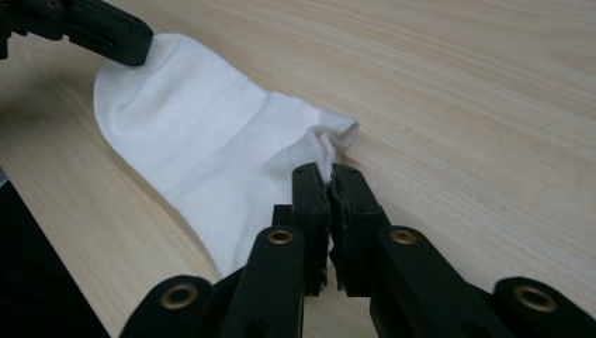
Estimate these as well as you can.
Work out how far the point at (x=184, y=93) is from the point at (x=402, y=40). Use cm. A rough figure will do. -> 14 centimetres
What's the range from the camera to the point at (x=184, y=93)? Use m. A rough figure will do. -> 0.18 metres
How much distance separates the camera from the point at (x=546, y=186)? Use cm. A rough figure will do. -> 13 centimetres
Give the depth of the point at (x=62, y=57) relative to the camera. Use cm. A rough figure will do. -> 25 centimetres
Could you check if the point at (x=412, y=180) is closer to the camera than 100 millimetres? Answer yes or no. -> no
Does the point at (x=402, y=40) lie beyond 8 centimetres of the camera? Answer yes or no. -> yes
